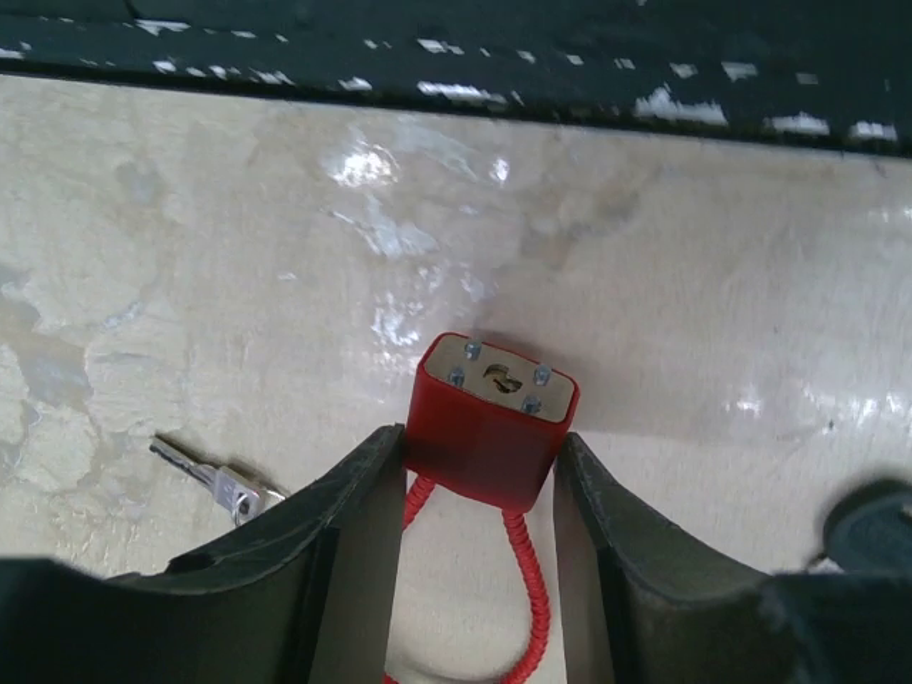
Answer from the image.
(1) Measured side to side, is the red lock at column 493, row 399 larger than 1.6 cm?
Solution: yes
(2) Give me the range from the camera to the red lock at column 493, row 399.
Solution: Roughly 12.9 cm.
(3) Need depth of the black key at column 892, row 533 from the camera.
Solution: The black key at column 892, row 533 sits about 14.5 cm away.
